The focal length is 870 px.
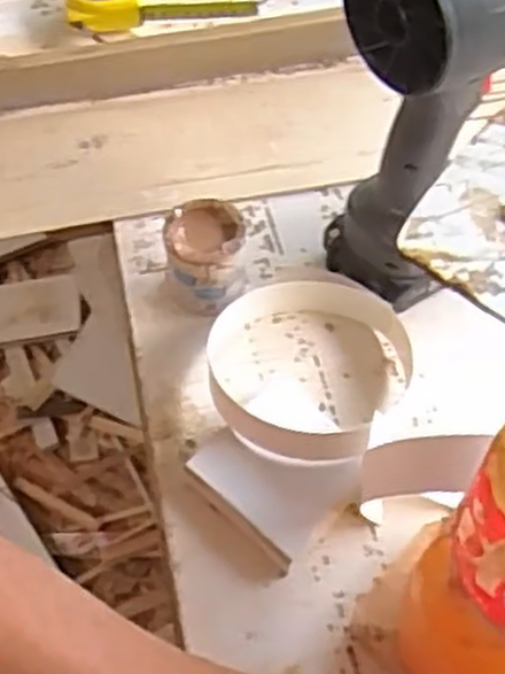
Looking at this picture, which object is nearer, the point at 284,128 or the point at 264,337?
the point at 264,337

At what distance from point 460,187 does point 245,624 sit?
12.85 inches

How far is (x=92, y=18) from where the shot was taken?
2.331 feet

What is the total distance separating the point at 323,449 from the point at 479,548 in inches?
7.29

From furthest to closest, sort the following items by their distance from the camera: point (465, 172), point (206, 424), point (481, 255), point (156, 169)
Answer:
point (156, 169) > point (206, 424) > point (465, 172) > point (481, 255)

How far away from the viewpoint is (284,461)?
51.3cm

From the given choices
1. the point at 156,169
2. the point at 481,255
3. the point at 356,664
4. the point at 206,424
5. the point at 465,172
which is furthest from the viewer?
the point at 156,169

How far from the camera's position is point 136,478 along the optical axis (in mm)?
1366

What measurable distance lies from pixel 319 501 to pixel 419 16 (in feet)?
0.863

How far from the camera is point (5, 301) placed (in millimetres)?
1502

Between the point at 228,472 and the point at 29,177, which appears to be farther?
the point at 29,177

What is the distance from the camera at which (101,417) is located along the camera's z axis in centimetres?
139.5

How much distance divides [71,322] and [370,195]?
0.986 meters

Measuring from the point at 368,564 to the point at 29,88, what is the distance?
1.464 ft

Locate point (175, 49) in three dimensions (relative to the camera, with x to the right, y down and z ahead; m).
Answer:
(-0.063, -0.236, 0.694)

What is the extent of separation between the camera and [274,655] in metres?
0.478

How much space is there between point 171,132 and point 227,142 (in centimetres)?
4.7

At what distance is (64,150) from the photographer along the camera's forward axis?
66.6 centimetres

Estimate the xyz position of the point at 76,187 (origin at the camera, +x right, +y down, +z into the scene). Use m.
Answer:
(-0.133, -0.112, 0.643)

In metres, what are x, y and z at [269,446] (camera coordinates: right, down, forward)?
(0.009, 0.060, 0.509)

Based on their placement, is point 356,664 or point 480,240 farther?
point 356,664

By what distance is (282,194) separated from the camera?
0.649 m

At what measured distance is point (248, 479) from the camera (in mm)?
512
